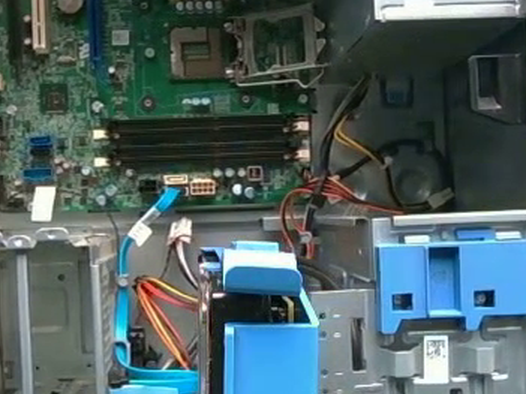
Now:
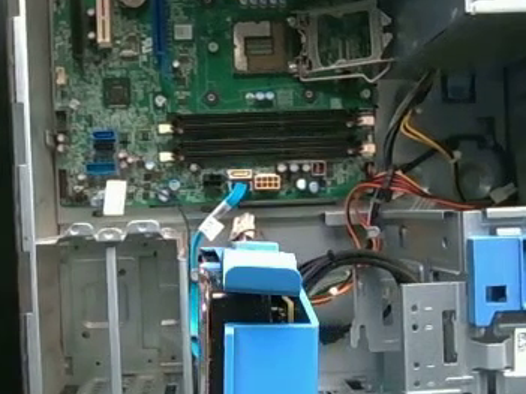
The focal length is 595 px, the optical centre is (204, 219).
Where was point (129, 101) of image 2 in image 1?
[67, 106]
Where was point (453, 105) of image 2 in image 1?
[392, 110]
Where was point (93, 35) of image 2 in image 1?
[29, 41]
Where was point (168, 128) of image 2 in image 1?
[103, 133]
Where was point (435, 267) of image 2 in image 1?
[354, 274]
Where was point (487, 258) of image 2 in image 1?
[394, 266]
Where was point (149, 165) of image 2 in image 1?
[85, 170]
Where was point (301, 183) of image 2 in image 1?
[237, 188]
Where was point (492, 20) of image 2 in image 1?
[403, 27]
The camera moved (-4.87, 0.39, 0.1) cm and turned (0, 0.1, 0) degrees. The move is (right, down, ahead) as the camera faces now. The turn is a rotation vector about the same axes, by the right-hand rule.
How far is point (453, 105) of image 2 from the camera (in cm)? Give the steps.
In image 1: (392, 110)
Lens distortion: small
Without the rotation = (392, 110) rotated by (0, -0.1, 0) degrees = (391, 110)
Shift in x = 391 - 453 = -62 px
Pixels from centre = 391 - 204 = 187 px
Depth = (focal length · move right - pixels from centre · move ahead) / shift = (595 · (-4.87) - 187 · 0.1) / (-62) = (-2897.65 - 18.7) / (-62) = -2916.35 / (-62) = 47.0 cm
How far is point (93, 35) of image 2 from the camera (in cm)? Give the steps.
In image 1: (29, 41)
Lens distortion: small
Without the rotation = (29, 41) rotated by (0, -0.1, 0) degrees = (28, 41)
Shift in x = 28 - 93 = -65 px
Pixels from centre = 28 - 204 = -176 px
Depth = (focal length · move right - pixels from centre · move ahead) / shift = (595 · (-4.87) - (-176) · 0.1) / (-65) = (-2897.65 - (-17.6)) / (-65) = -2880.05 / (-65) = 44.3 cm
